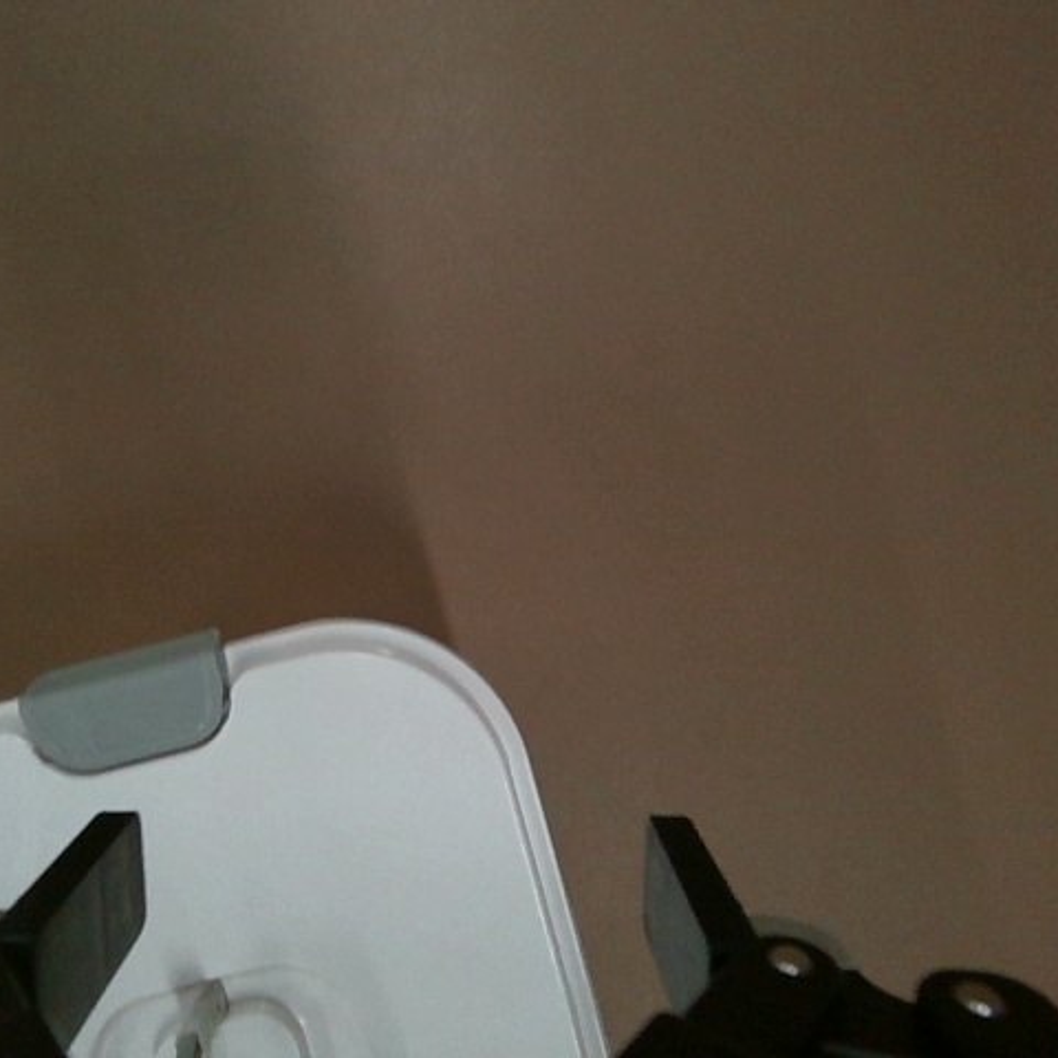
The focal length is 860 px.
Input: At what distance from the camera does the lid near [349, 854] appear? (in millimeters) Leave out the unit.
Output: 271
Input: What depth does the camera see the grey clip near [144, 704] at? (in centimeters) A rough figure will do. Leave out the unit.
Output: 26
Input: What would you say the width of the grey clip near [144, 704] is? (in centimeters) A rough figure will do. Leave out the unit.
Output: 3
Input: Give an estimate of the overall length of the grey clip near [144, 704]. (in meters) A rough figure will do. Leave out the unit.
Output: 0.06
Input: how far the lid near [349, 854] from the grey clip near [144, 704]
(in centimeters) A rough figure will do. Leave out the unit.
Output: 8
